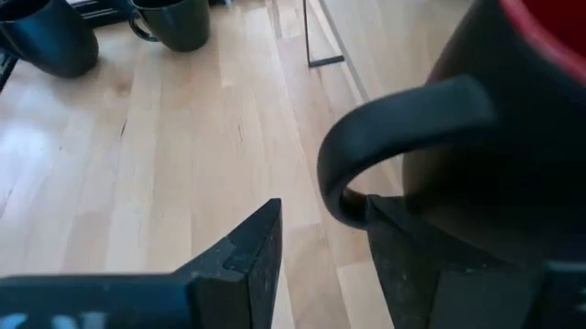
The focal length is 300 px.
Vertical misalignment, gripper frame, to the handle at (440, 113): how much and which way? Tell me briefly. Looks like 42 millimetres up.
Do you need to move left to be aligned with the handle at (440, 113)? no
